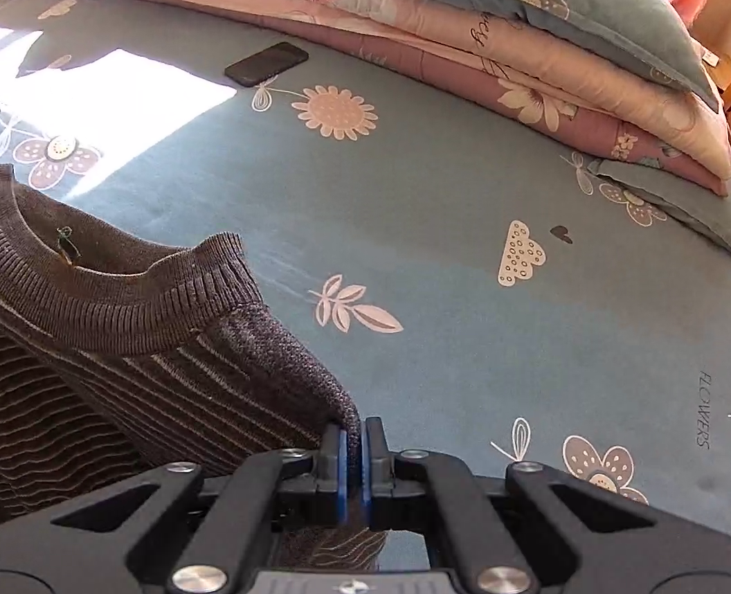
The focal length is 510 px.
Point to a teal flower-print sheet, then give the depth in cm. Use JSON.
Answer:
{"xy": [441, 196], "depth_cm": 80.4}

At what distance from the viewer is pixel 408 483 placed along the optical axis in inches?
3.98

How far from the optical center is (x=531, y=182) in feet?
2.86

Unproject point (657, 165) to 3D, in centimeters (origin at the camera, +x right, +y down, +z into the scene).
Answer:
(59.1, -26.8, 90.0)

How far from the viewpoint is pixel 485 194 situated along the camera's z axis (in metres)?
0.82

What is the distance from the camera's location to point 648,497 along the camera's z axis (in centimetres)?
58.8

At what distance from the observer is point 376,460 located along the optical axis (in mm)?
109

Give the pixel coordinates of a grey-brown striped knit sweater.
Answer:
(81,334)

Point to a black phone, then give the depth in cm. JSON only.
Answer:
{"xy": [266, 64], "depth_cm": 91.0}

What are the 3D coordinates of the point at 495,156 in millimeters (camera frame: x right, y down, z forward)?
(235, -253, 889)

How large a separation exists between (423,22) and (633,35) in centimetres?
39.5

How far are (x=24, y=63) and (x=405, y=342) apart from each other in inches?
37.39

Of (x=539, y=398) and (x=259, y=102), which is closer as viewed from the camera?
(x=539, y=398)

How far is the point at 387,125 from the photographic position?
875 mm

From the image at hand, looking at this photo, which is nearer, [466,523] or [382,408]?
[466,523]

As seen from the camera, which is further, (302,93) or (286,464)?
(302,93)

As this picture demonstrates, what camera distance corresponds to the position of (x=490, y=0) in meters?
0.78

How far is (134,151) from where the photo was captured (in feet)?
2.42

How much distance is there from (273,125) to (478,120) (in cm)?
39.2

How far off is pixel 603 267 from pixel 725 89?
3.617 feet
